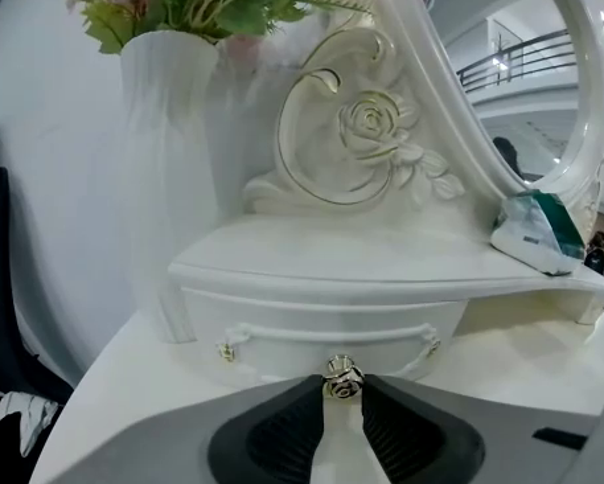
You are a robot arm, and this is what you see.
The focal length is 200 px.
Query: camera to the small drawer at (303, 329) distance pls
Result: 4.2 inches
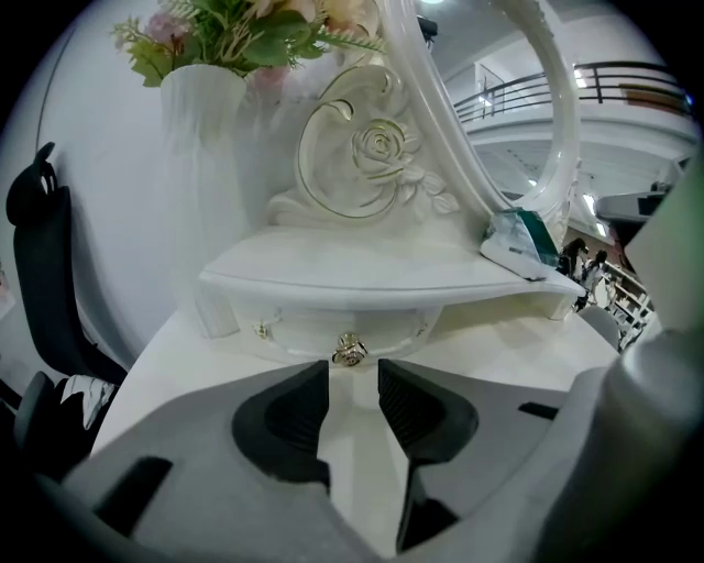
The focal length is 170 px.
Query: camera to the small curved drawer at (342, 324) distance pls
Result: 4.6 inches
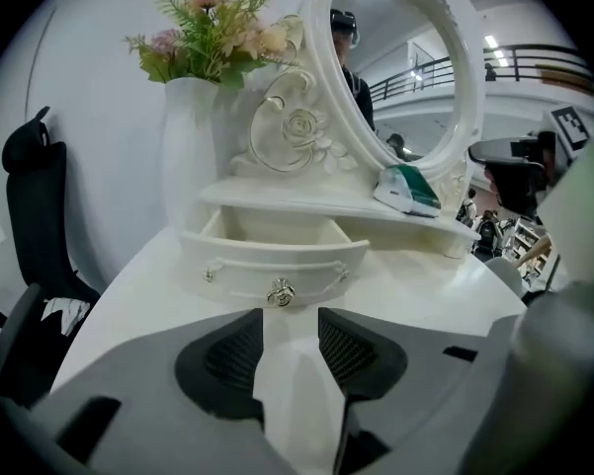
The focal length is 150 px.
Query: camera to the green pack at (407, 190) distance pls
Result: 8.6 inches
